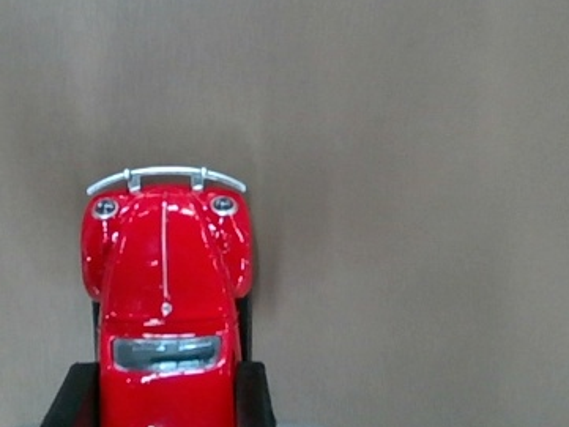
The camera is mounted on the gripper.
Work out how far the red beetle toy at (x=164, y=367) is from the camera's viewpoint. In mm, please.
141 millimetres
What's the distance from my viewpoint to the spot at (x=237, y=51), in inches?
6.5 inches
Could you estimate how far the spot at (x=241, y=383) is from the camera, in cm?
15.0 centimetres
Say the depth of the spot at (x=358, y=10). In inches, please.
6.6 inches
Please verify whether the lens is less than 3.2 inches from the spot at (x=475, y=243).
No
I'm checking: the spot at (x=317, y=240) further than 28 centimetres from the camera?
No
